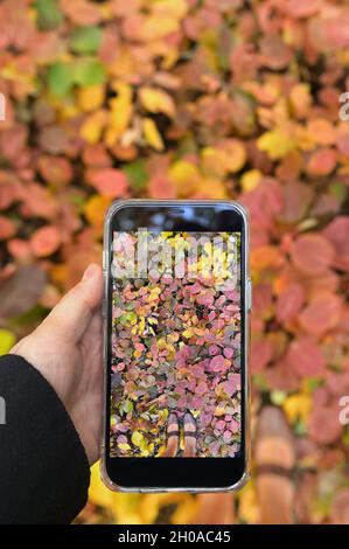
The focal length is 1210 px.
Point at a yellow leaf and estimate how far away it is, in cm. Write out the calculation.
Pixel: (119, 112)
Edge pixels: (111, 145), (124, 83)
Size in the image = √((124 - 111)² + (145 - 83)²) = 63 px
Real size ≈ 6.8 cm
Depth = focal length × real size / size in the image = 1210 × 6.8 / 63 = 130.6 cm
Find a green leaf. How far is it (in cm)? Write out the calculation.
Pixel: (85, 40)
Edge pixels: (70, 47), (102, 33)
Size in the image = √((102 - 70)² + (47 - 33)²) = 35 px
Real size ≈ 3.8 cm
Depth = focal length × real size / size in the image = 1210 × 3.8 / 35 = 131.4 cm
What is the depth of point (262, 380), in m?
1.216
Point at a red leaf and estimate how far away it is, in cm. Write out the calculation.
Pixel: (312, 254)
Edge pixels: (291, 248), (332, 259)
Size in the image = √((332 - 291)² + (259 - 248)²) = 42 px
Real size ≈ 4.3 cm
Depth = focal length × real size / size in the image = 1210 × 4.3 / 42 = 123.9 cm
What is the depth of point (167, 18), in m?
1.319
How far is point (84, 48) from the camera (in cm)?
131.3
